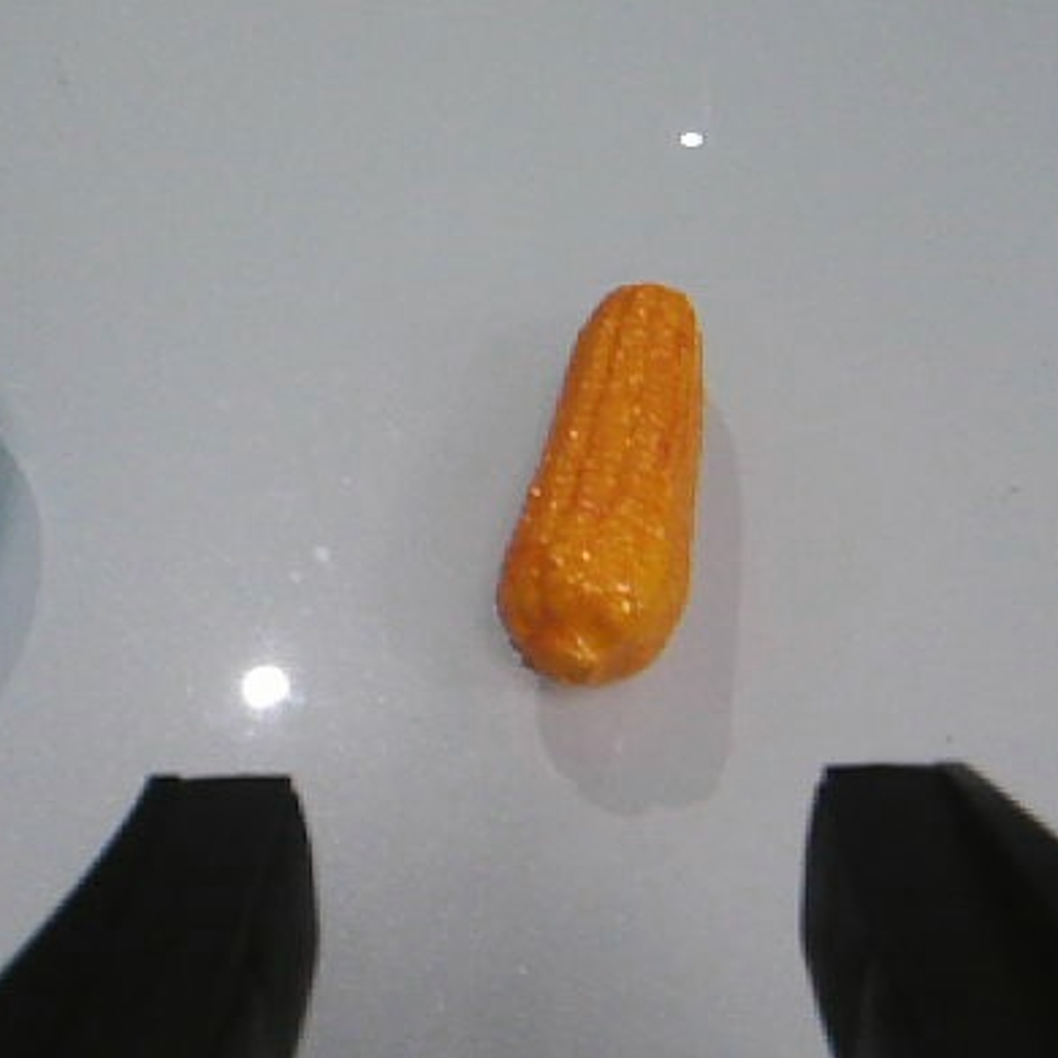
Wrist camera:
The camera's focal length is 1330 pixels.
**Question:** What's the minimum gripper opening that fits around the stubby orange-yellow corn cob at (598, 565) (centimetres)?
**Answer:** approx. 4.1 centimetres

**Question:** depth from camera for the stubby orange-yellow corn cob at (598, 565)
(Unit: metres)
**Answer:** approx. 0.319 metres

